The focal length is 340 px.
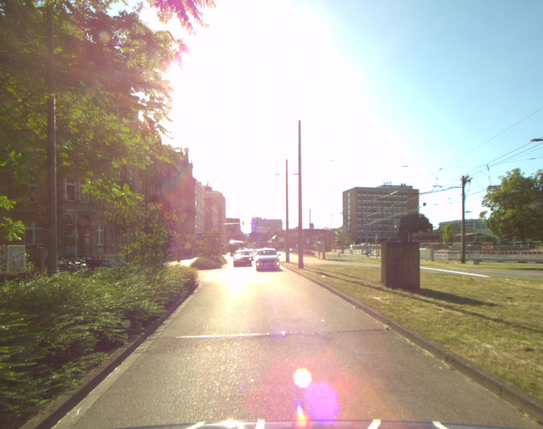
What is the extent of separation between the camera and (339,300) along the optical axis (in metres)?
9.81

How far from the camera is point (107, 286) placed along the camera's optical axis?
758 centimetres

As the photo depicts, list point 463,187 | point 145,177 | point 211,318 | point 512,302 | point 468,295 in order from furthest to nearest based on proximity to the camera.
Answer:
point 145,177 → point 463,187 → point 468,295 → point 512,302 → point 211,318

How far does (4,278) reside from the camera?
11.9m

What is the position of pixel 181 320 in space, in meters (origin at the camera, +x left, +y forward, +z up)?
(2.16, 7.79, -2.50)

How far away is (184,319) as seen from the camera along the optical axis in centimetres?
800

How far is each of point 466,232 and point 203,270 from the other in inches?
967

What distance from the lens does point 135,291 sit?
7.13 m

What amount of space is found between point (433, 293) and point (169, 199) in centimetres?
5042

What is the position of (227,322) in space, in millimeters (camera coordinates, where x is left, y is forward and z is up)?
(1019, 7492, -2440)

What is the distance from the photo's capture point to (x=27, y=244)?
2837 centimetres

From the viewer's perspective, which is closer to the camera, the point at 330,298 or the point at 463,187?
the point at 330,298

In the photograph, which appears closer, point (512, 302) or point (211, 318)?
point (211, 318)

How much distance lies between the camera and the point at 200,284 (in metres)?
15.5

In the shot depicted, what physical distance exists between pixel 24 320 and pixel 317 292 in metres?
9.91

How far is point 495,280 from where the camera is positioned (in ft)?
56.9

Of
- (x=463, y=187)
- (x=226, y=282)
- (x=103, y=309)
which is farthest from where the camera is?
(x=463, y=187)

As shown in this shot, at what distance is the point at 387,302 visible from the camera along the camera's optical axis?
9.71 m

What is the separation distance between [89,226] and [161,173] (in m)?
20.1

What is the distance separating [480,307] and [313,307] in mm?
4557

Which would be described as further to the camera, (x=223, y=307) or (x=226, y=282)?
(x=226, y=282)

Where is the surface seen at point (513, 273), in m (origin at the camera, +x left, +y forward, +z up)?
(-16.19, 23.22, -3.99)

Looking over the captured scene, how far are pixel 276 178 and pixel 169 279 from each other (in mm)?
24565
